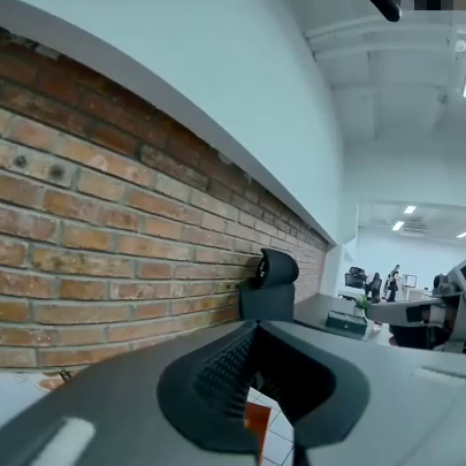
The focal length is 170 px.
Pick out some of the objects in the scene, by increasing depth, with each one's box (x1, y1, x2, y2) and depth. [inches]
- black office chair: [239, 249, 299, 322], 29.8 in
- dark green box: [326, 311, 367, 338], 35.4 in
- black office chair: [365, 280, 382, 304], 147.1 in
- black office chair: [345, 273, 367, 289], 162.2 in

